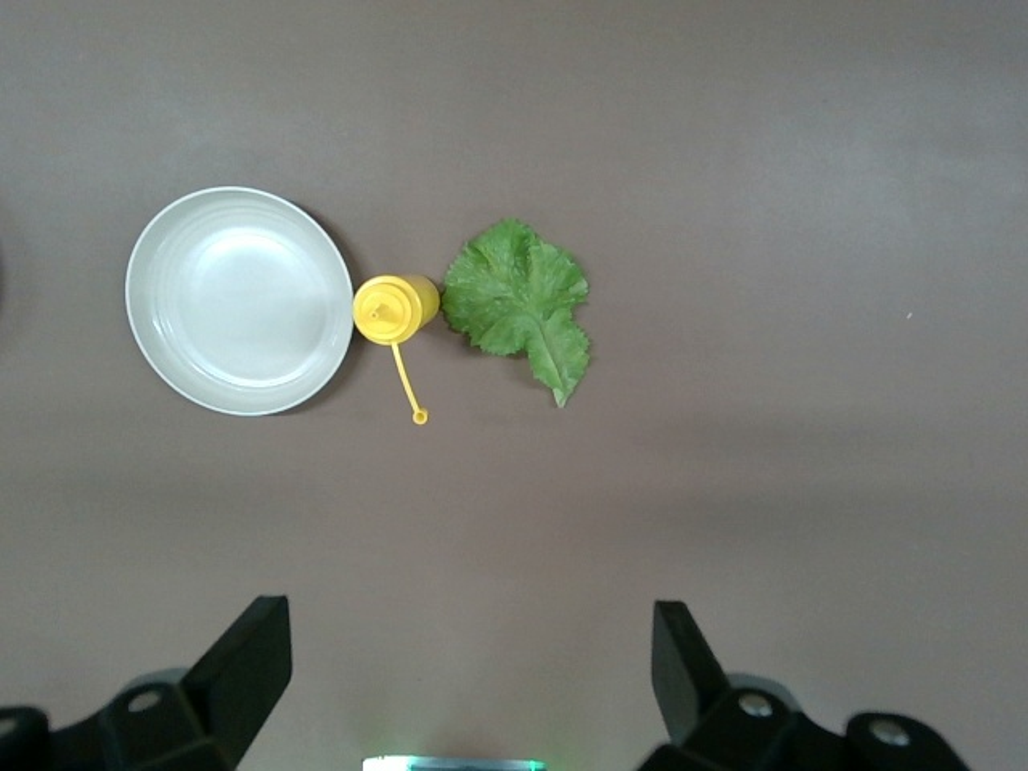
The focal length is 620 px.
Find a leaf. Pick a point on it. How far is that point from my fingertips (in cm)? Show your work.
Where the fingertips would meet: at (476, 614), depth ≈ 16.4 cm
Leaf: at (516, 288), depth ≈ 55.3 cm
Ahead = object depth - fingertip depth = 55.3 - 16.4 = 38.9 cm
Right of the fingertips ≈ 1.0 cm
Down from the fingertips ≈ -14.8 cm
Distance = √(ahead² + right² + down²) = √(38.9² + 1.0² + (-14.8)²) = 41.6 cm
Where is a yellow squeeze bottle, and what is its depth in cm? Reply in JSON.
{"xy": [394, 305], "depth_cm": 41.6}
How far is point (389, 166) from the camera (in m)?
0.541
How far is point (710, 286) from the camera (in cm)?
56.5
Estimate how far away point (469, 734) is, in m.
0.662
